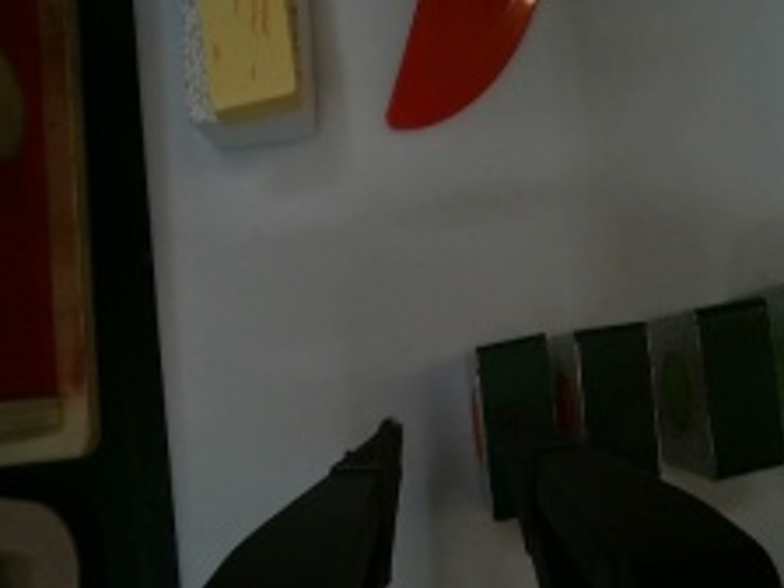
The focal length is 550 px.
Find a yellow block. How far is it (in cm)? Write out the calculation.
Position in the image: (246, 8)
Edge pixels: (188, 25), (310, 20)
Size in the image = sqrt((310 - 188)^2 + (25 - 20)^2) = 122 px
Real size: about 4.1 cm
Distance = focal length * real size / size in the image = 550 * 4.1 / 122 = 18.5 cm
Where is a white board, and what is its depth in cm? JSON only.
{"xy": [586, 183], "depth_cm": 20.8}
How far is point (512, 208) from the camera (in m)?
0.207
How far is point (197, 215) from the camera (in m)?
0.206
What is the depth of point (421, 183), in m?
0.207
